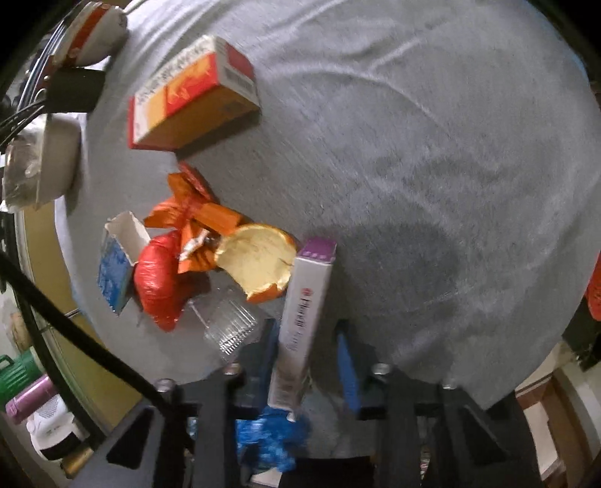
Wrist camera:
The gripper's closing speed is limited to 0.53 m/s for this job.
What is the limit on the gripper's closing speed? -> The closing speed is limited to 0.53 m/s.
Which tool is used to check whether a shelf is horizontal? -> A spirit level
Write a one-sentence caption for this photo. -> A gripper reaches over a grey cloth scattered with small boxes, wrappers and fruit peel.
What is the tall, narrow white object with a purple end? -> It is a slim cardboard box.
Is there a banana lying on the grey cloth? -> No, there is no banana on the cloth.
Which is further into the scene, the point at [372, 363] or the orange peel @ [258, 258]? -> the orange peel @ [258, 258]
